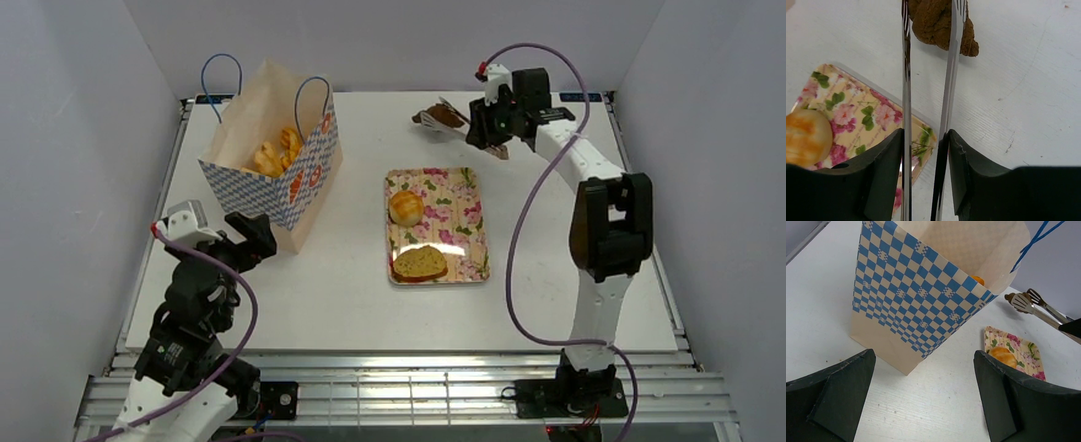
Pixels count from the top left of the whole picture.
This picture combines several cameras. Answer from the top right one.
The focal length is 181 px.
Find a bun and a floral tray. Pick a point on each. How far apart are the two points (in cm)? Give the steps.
Bun: at (804, 135), depth ≈ 23.2 cm
Floral tray: at (869, 110), depth ≈ 27.0 cm
Gap across the image ≈ 7.9 cm
Depth gap = 27.0 − 23.2 = 3.8 cm
Straight-line distance = √(gap across the image² + depth gap²) = √(7.9² + 3.8²) = 8.8 cm
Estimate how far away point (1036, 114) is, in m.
0.250
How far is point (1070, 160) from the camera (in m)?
0.245
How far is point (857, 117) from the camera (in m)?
0.271
